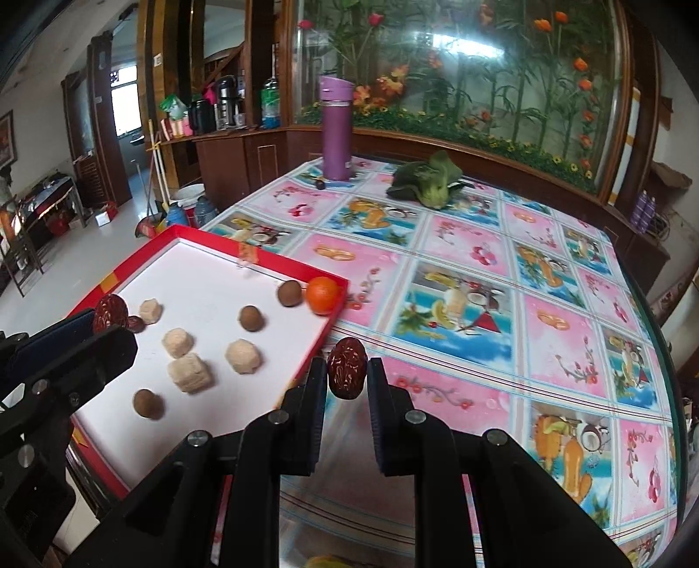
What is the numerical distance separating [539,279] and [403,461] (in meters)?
0.37

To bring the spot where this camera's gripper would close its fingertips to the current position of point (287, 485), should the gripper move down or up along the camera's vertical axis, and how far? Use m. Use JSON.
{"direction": "down", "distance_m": 0.089}

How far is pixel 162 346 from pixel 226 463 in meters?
0.19

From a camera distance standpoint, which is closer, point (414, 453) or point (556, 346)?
point (414, 453)

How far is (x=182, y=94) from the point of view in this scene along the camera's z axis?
1.29 metres

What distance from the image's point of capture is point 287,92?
3.699ft

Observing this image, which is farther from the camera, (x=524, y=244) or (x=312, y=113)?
(x=312, y=113)

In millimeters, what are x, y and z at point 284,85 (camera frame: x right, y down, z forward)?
(-331, -1124, 1095)

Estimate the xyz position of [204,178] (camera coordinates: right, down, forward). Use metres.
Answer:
(-0.931, -0.771, 1.474)

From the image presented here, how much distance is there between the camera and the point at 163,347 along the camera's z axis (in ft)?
0.67

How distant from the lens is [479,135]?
1.03 meters

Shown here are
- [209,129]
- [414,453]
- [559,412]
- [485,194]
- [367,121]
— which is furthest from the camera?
[209,129]

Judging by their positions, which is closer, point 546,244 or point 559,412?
point 559,412

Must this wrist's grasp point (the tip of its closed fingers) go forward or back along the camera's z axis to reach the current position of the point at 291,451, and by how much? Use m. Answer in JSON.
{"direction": "back", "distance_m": 0.062}

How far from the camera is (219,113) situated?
1308 mm

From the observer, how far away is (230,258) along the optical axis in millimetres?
296

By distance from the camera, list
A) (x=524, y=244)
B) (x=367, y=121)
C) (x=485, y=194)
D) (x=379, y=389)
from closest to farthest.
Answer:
(x=379, y=389)
(x=524, y=244)
(x=485, y=194)
(x=367, y=121)

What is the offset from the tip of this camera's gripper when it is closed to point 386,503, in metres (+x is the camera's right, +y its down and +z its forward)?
(0.025, 0.099, 0.006)

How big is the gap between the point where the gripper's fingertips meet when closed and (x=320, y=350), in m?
0.10

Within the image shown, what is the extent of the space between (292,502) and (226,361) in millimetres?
124

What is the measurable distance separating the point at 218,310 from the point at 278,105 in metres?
1.43

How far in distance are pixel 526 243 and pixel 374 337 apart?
353mm

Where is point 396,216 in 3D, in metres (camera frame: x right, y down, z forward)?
(0.079, -0.125, 0.414)

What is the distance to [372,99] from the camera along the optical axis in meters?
1.07

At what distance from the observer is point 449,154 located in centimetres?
107.4

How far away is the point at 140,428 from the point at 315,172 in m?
0.56

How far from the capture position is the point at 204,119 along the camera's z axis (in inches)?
48.25
